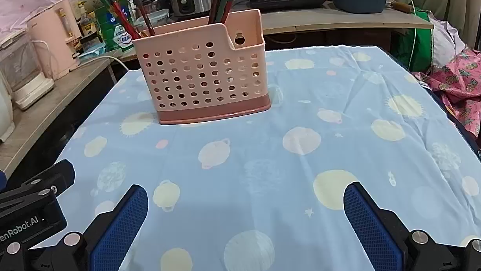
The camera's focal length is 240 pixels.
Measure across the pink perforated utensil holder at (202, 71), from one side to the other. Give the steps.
Actual span ≈ 16.0 cm
Edges: (195, 18), (212, 119)
Apparent span = √((212 - 195)² + (119 - 18)²) = 102 px
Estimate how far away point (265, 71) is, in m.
0.350
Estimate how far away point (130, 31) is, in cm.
29.7
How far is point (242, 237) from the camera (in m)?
0.213
